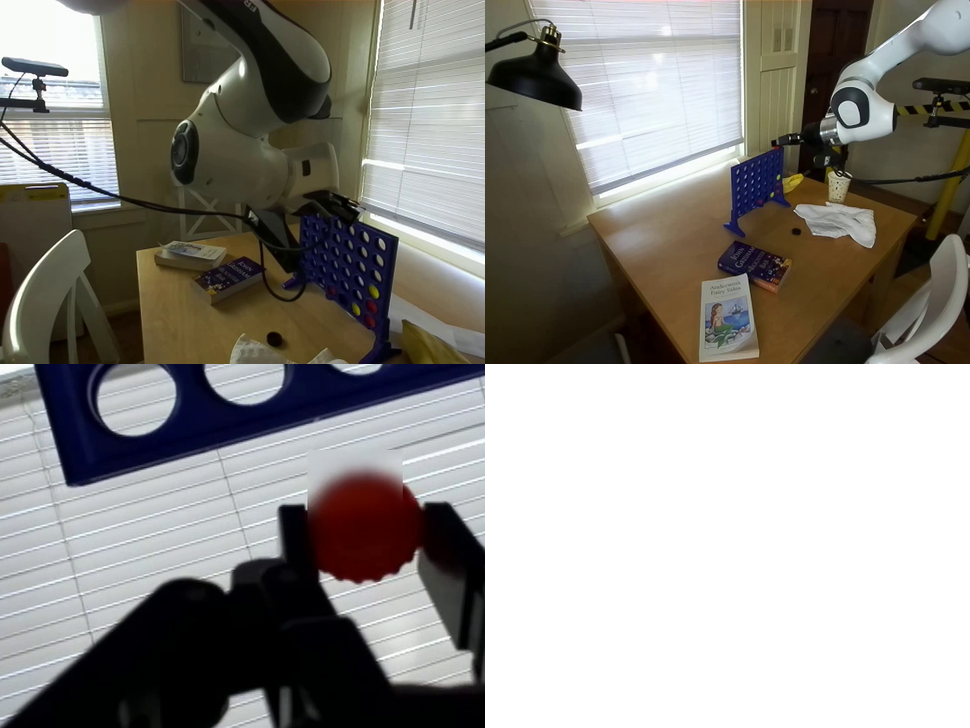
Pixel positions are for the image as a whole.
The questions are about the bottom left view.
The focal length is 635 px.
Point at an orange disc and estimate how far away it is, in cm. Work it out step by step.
Location: (364, 527)
Opposite edges: (308, 525), (422, 525)
Size in the image = 422 − 308 = 114 px
Actual size ≈ 2.9 cm
Distance = focal length × actual size ÷ size in the image = 635 × 2.9 ÷ 114 = 16.2 cm
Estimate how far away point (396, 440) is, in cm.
74.9
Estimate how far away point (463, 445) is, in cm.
75.6
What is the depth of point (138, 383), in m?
0.725
